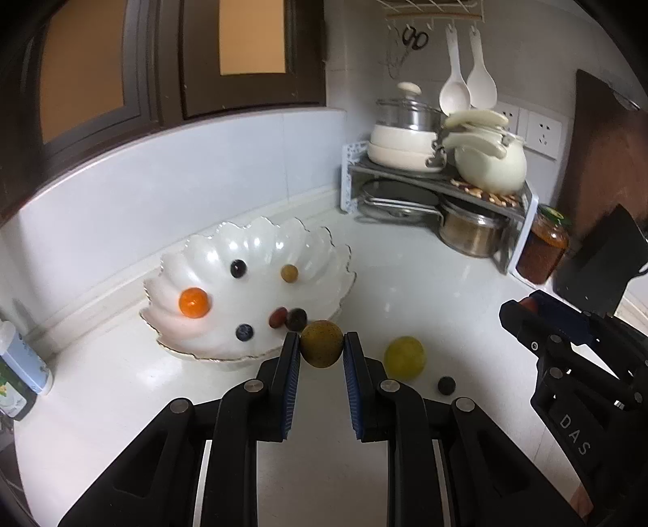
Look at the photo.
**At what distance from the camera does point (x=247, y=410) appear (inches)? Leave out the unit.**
2.5

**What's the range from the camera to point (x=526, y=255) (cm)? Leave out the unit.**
36.1

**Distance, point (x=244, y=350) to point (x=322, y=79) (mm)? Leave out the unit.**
621

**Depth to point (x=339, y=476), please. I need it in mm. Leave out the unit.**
170

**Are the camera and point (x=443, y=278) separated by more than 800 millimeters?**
No.

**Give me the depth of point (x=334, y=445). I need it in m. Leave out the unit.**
0.196

